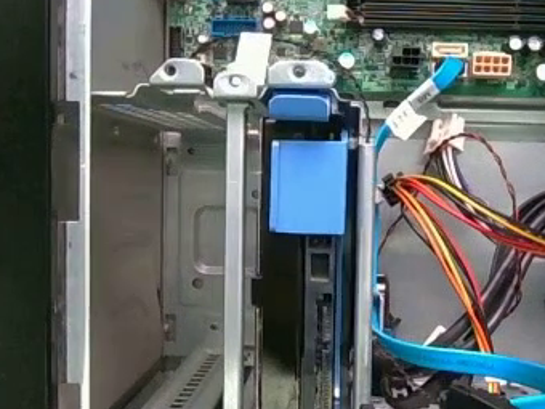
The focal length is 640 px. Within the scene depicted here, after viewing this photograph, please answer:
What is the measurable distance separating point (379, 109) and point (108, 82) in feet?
0.443

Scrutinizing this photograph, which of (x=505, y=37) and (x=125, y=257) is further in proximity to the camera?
(x=505, y=37)

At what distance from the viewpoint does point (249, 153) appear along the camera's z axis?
19.0cm

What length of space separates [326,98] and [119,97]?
6.0 centimetres

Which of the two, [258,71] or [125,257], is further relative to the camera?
[125,257]

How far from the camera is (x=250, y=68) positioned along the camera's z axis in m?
0.260

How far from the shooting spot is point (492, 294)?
0.851 ft

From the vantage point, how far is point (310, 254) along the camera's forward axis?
0.185m

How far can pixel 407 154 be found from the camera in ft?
1.067

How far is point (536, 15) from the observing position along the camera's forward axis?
0.299 metres

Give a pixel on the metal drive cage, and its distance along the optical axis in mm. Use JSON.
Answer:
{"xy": [156, 302], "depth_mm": 323}

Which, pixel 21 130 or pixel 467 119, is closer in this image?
pixel 21 130

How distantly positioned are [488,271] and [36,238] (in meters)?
0.229

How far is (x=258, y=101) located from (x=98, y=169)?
91mm

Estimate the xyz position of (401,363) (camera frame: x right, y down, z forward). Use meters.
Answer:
(0.055, 0.068, 0.266)

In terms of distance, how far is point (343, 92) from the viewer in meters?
0.319

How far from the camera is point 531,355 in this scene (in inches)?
12.89

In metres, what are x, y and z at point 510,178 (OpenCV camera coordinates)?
(0.124, -0.013, 0.320)
